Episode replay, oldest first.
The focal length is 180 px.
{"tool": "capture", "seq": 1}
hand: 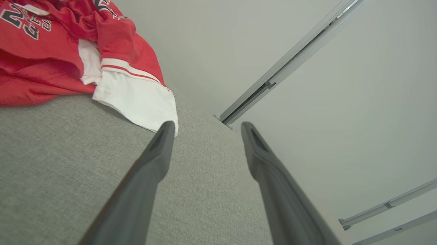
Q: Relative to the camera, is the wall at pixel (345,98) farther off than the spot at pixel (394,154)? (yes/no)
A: no
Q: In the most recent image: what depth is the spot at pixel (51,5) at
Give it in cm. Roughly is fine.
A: 21 cm
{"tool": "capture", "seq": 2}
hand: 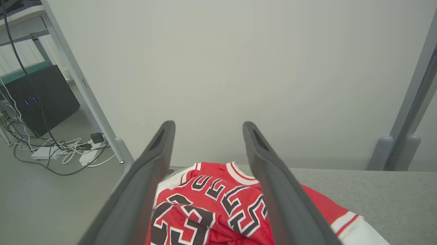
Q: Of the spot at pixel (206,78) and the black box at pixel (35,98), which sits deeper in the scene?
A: the black box at pixel (35,98)
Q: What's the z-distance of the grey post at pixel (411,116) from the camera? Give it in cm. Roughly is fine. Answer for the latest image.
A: 50 cm
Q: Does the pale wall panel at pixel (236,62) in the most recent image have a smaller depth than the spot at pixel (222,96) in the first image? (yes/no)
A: yes
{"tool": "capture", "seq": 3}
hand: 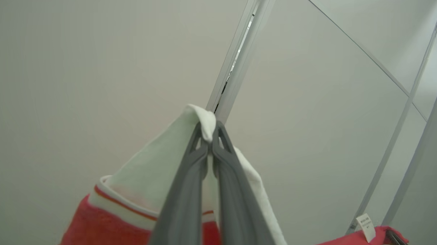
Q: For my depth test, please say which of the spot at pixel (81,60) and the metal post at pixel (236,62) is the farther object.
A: the metal post at pixel (236,62)
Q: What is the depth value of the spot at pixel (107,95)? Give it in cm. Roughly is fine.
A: 38 cm
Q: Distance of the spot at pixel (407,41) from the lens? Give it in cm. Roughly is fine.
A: 77 cm
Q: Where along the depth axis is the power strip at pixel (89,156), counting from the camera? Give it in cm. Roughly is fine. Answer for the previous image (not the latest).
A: 135 cm
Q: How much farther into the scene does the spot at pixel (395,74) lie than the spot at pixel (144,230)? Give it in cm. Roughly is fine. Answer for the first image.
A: 60 cm
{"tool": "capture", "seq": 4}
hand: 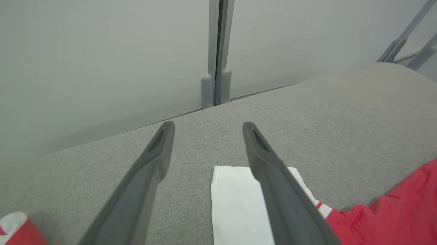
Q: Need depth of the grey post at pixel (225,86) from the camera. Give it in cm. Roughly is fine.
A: 65 cm
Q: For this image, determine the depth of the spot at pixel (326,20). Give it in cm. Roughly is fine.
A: 60 cm
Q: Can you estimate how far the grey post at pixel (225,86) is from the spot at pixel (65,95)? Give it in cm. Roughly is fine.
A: 49 cm
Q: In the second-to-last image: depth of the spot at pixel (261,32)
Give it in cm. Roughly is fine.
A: 50 cm
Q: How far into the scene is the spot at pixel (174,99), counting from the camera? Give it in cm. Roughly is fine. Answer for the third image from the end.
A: 63 cm
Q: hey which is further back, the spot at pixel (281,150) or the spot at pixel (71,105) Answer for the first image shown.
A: the spot at pixel (281,150)
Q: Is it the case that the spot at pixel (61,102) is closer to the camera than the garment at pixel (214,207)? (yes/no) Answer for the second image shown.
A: no
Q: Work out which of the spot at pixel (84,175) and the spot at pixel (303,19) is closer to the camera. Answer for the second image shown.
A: the spot at pixel (303,19)
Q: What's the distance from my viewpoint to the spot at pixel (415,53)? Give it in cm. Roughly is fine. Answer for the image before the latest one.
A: 81 cm
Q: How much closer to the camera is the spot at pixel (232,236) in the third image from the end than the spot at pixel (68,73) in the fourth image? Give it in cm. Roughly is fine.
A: 21 cm
